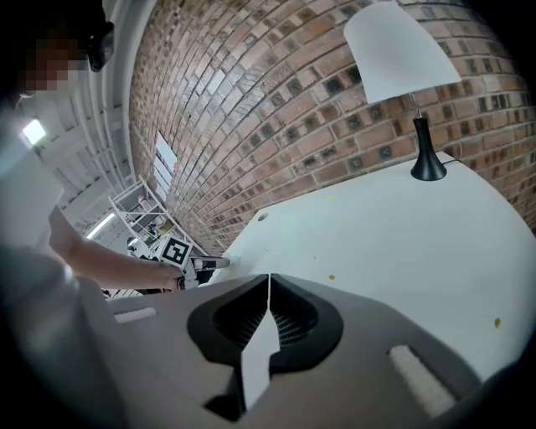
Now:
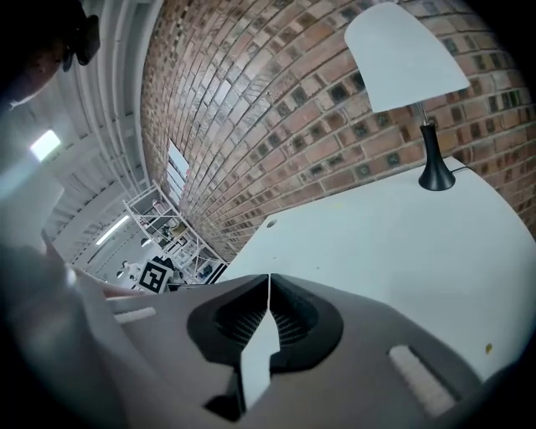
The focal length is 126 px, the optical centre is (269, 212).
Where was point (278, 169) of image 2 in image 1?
[270, 161]
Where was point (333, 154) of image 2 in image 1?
[327, 146]
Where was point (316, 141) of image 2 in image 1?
[310, 132]
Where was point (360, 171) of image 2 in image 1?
[353, 163]
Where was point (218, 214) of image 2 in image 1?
[206, 210]
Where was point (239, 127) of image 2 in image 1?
[230, 117]
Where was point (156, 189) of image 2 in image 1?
[142, 185]
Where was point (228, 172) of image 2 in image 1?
[217, 164]
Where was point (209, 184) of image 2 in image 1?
[198, 178]
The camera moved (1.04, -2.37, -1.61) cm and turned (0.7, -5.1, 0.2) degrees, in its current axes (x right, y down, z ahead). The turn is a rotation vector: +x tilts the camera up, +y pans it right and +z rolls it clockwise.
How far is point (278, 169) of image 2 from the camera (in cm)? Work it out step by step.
Match in image 1: (270, 161)
Lens distortion: small
Corrected for the turn = (270, 161) rotated by (-0.7, 5.1, -0.2) degrees = (281, 163)
Disparity in y = 163 - 169 = -6 px, too small to triangulate
Depth: about 50.9 cm
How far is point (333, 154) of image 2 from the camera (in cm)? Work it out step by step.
Match in image 1: (327, 146)
Lens distortion: too large to triangulate
Depth: about 36.4 cm
